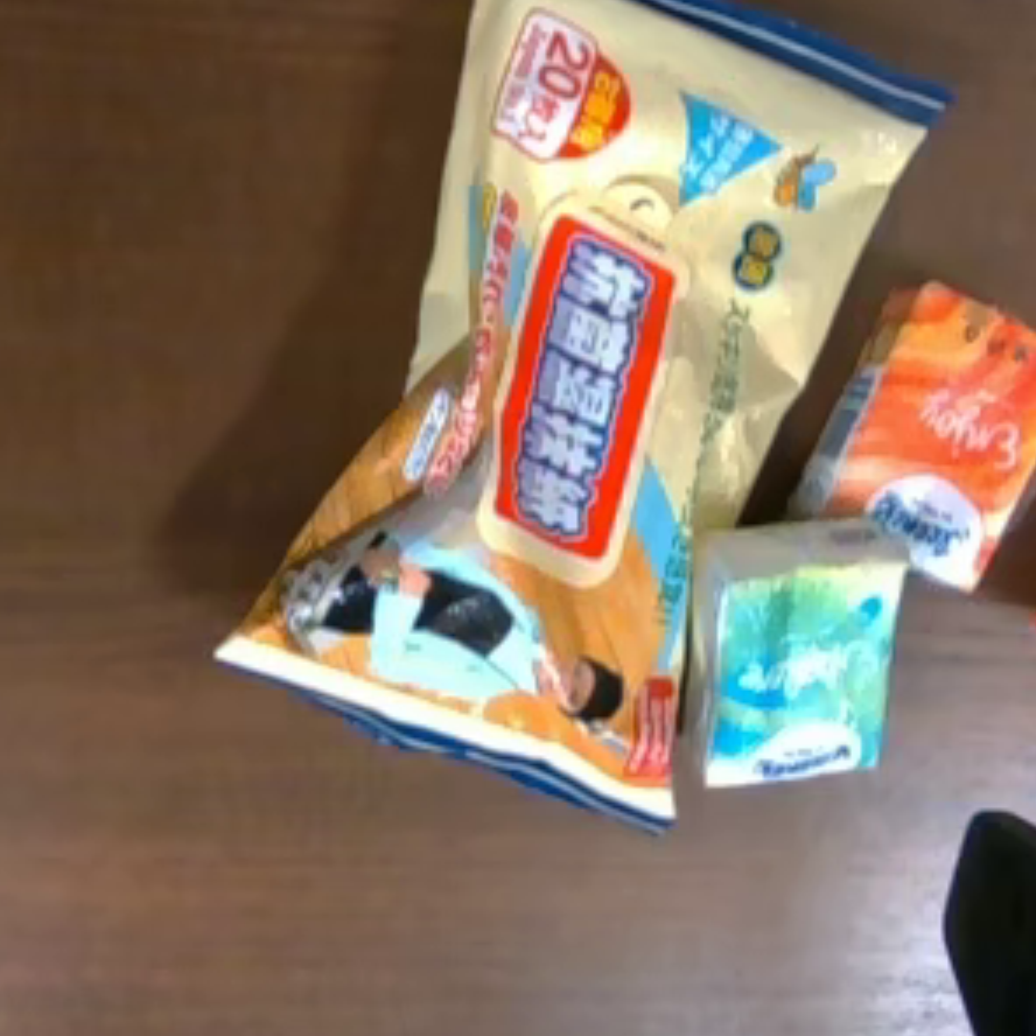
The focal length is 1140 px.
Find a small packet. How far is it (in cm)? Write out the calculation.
Position in the image: (953, 397)
Endpoints: (890, 529), (996, 312)
Span in pixels = sqrt((996 - 890)^2 + (529 - 312)^2) = 242 px
True span: about 6.8 cm
Distance = focal length * true span / span in pixels = 1140 * 6.8 / 242 = 32.0 cm
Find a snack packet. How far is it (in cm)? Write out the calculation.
Position in the image: (684, 145)
Endpoints: (433, 748), (717, 2)
Span in pixels = sqrt((717 - 433)^2 + (748 - 2)^2) = 798 px
True span: about 21.6 cm
Distance = focal length * true span / span in pixels = 1140 * 21.6 / 798 = 30.9 cm
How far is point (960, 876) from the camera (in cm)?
9.6
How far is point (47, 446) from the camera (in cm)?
32.5
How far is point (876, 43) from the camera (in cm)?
33.5
